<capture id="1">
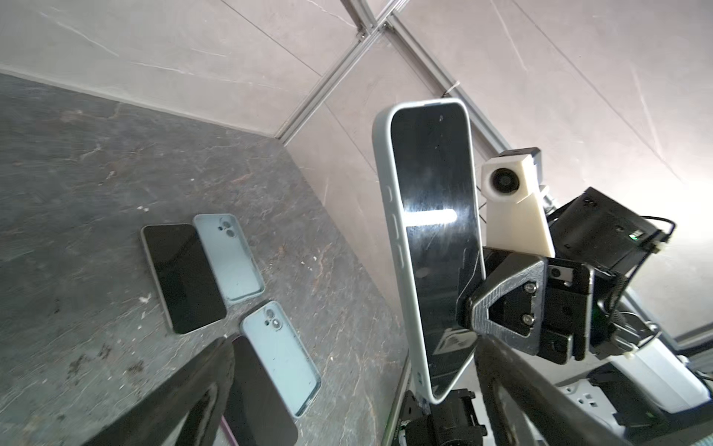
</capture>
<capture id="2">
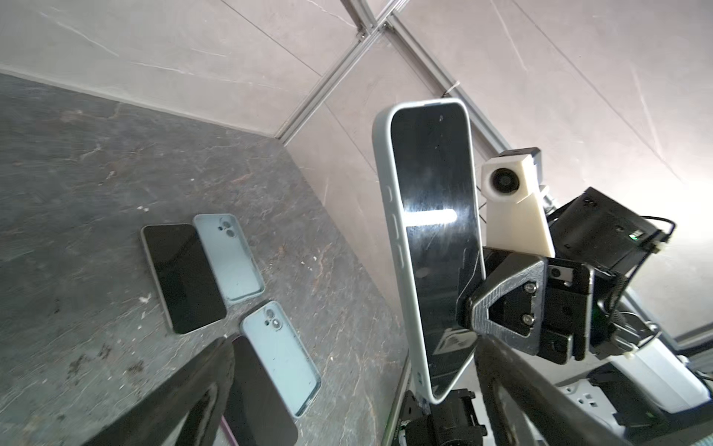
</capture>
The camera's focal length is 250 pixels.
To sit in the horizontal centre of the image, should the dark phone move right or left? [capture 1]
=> Right.
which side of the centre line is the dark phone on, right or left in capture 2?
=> Left.
